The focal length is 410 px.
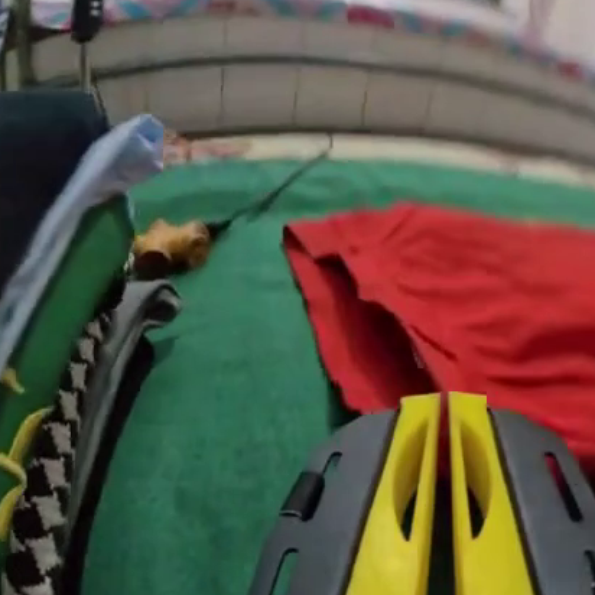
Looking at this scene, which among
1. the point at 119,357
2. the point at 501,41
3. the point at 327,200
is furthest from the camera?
the point at 501,41

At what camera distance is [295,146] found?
33.97 inches

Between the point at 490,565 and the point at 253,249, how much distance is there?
1.574 ft

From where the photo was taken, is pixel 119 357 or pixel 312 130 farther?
pixel 312 130

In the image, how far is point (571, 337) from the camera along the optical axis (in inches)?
13.58

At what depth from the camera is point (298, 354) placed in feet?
1.189

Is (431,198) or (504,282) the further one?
(431,198)

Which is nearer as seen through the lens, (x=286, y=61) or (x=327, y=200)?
(x=327, y=200)

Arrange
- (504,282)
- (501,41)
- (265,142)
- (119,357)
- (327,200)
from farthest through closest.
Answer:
(501,41)
(265,142)
(327,200)
(504,282)
(119,357)

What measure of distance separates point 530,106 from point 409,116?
0.490 m

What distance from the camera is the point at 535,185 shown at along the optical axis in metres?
0.764

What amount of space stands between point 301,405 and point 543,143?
5.451 ft

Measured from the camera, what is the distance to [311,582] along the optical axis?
0.063 meters

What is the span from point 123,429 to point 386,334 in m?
0.238

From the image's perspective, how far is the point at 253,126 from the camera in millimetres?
1329

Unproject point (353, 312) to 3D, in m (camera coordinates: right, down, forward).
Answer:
(0.053, 0.014, 0.398)

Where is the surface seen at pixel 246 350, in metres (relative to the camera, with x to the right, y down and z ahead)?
(-0.046, 0.045, 0.370)

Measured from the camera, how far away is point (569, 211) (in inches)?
27.11

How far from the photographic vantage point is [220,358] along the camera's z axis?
363mm

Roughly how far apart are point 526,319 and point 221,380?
294mm

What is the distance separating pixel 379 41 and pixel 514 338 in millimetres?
1201

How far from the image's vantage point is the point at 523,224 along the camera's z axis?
587 mm

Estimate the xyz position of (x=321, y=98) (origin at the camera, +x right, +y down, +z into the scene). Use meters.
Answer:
(0.038, -0.643, 1.298)
